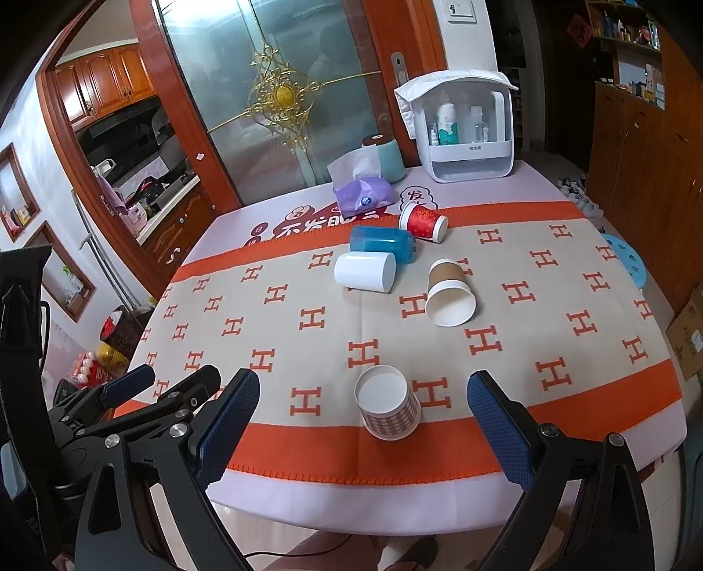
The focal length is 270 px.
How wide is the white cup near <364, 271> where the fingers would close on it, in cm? 6.7 centimeters
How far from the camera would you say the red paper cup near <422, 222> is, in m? 0.511 meters
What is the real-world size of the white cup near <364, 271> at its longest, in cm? 10.9 centimeters
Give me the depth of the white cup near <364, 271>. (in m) 0.464 meters
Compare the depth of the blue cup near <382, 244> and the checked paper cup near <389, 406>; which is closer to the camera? the checked paper cup
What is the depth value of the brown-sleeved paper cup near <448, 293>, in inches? 14.9 inches
